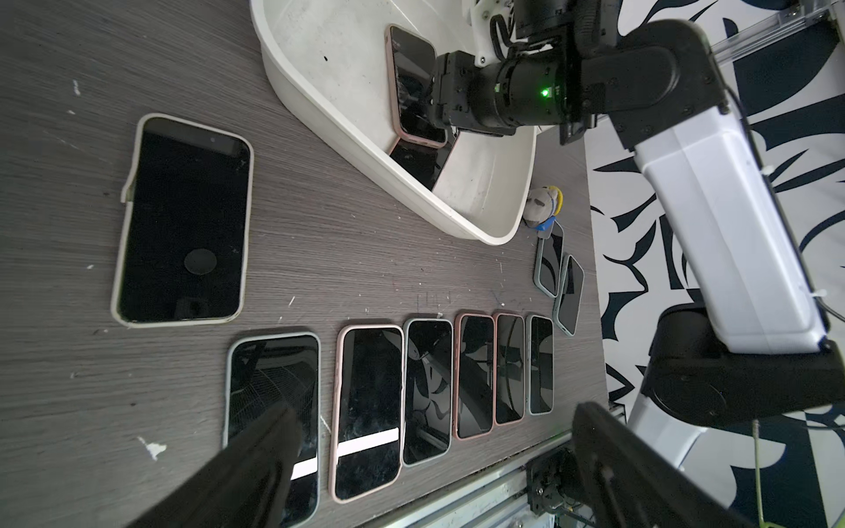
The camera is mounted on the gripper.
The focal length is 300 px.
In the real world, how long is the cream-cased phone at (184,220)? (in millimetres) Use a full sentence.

Measured along its longest side, the cream-cased phone at (184,220) is about 157mm.

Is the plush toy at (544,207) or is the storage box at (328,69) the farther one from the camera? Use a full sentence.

Depth comparison of the plush toy at (544,207) and the storage box at (328,69): the farther is the plush toy.

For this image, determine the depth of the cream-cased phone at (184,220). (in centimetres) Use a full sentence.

The z-distance from the camera to the cream-cased phone at (184,220) is 23.5cm.

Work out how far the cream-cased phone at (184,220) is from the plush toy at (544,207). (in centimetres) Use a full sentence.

The cream-cased phone at (184,220) and the plush toy at (544,207) sit about 48.1cm from each other.

